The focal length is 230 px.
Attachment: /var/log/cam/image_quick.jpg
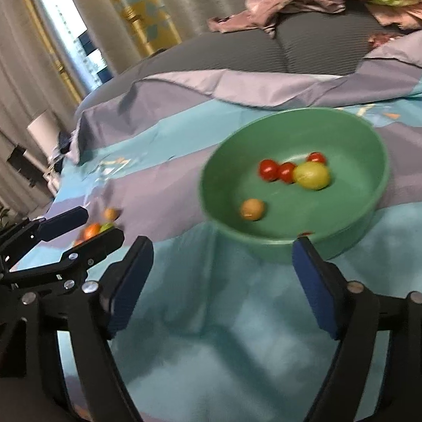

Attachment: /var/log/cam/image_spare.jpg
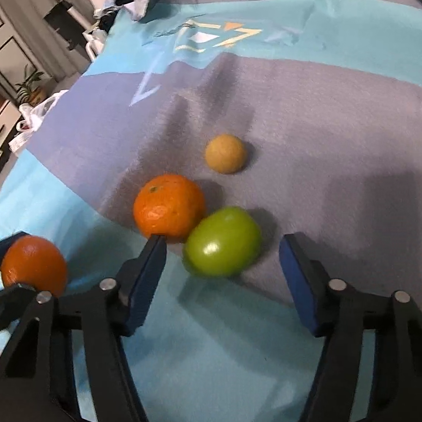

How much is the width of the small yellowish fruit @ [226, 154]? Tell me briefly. That'd be about 2.7 cm.
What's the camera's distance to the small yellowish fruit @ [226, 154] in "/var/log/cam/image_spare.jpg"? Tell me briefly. That's 14.3 cm.
